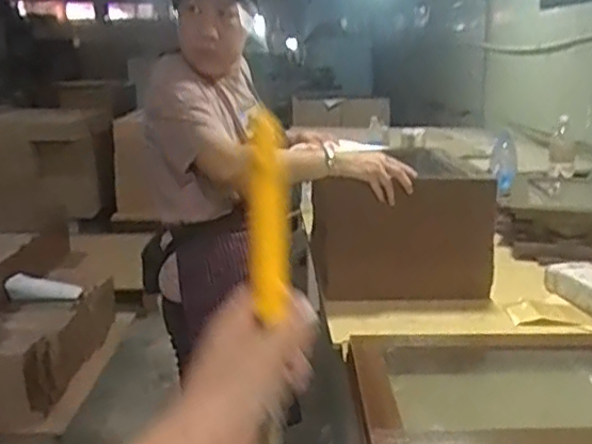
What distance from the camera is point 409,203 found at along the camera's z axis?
1381mm

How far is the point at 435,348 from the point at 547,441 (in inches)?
12.02

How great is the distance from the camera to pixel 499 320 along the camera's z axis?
1.402 meters

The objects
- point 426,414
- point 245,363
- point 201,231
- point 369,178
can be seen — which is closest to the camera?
point 245,363

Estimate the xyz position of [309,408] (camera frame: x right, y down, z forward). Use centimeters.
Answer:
(3.9, 52.7, 197.7)

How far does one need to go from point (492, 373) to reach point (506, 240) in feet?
2.374

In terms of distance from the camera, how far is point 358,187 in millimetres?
1353

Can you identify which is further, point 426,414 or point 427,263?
point 427,263

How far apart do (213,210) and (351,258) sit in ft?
1.048

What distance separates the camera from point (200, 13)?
130.4cm

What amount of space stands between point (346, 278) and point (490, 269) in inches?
12.14

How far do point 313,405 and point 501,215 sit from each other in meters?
0.745

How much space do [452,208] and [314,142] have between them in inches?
16.43

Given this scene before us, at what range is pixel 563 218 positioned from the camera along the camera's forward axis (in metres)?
1.750

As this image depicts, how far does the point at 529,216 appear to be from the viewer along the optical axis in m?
1.769

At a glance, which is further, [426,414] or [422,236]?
[422,236]

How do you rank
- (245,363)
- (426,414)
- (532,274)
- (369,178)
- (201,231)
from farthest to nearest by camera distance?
(532,274), (201,231), (369,178), (426,414), (245,363)

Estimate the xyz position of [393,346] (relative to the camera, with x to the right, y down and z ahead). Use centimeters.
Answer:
(16.3, 20.8, 116.4)

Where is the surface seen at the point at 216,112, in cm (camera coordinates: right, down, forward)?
(-15.7, -21.5, 138.1)

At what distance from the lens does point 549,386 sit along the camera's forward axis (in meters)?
1.141

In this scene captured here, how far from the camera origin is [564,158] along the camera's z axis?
8.200 ft

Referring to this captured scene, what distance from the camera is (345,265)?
140.1cm
